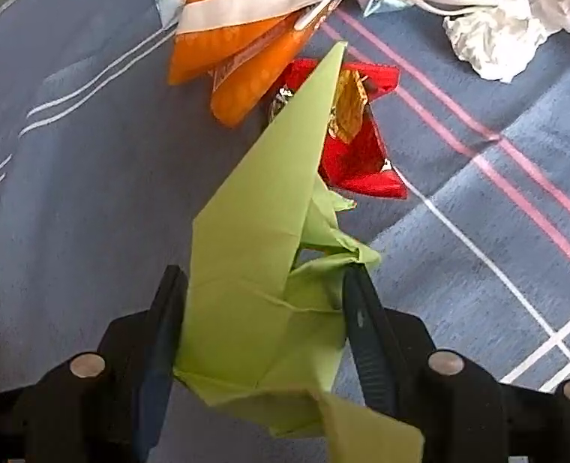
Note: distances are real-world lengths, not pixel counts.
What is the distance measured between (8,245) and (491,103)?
300 millimetres

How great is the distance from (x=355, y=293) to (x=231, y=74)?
0.15 meters

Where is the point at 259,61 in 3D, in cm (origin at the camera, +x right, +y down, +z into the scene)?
(-1.2, -8.2, 21.3)

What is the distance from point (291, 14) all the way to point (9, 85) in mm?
296

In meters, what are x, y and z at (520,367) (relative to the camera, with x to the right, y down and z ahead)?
(0.089, 0.055, 0.156)

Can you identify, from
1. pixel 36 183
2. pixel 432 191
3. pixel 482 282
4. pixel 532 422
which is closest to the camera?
pixel 532 422

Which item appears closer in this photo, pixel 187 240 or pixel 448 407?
pixel 448 407

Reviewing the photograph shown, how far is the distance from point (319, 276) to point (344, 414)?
4.7 centimetres

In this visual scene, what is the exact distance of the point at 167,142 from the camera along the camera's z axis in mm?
254

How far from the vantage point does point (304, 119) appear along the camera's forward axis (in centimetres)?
11.6

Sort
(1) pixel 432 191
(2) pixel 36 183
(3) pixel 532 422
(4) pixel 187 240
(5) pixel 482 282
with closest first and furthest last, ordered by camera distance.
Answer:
(3) pixel 532 422
(5) pixel 482 282
(1) pixel 432 191
(4) pixel 187 240
(2) pixel 36 183

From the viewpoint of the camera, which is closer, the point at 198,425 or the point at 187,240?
the point at 198,425

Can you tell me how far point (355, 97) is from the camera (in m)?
0.18

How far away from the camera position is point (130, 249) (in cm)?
23.5

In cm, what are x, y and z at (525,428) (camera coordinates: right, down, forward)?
(4.3, 3.7, 7.1)

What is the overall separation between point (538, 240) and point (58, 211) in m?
0.26

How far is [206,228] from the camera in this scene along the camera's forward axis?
0.370ft

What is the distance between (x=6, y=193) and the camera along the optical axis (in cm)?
28.9

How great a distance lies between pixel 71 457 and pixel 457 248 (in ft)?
0.53

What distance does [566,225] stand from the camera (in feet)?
0.55

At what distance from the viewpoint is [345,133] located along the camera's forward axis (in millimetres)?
185

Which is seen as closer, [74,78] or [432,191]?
[432,191]

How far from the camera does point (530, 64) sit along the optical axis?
19.6 centimetres
